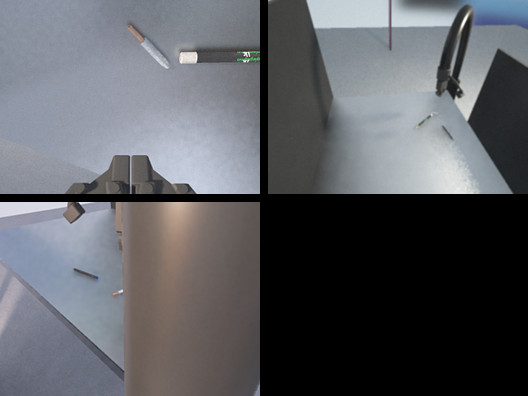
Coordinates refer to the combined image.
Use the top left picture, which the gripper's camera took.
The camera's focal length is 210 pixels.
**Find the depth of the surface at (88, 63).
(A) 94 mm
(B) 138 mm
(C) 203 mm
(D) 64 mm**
C

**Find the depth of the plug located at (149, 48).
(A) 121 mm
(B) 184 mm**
B

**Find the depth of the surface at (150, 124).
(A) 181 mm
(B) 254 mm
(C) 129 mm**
B

